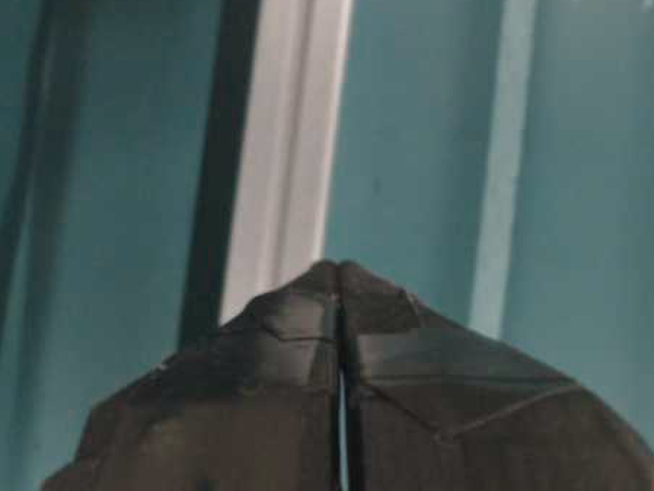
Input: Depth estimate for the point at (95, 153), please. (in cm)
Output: 37.4
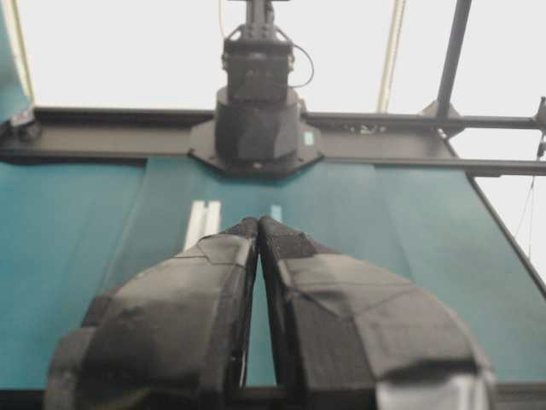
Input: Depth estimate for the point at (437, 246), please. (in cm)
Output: 69.5
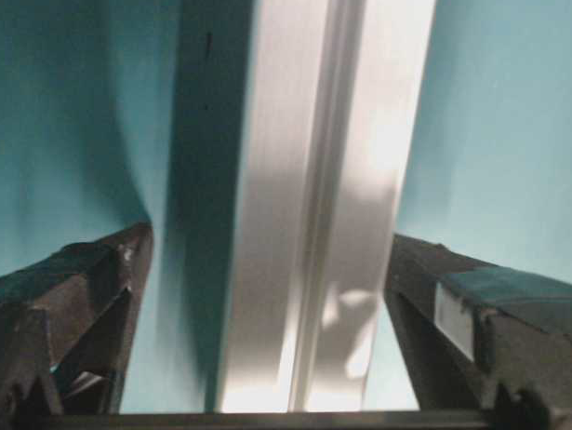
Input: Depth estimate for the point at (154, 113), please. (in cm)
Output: 14.1
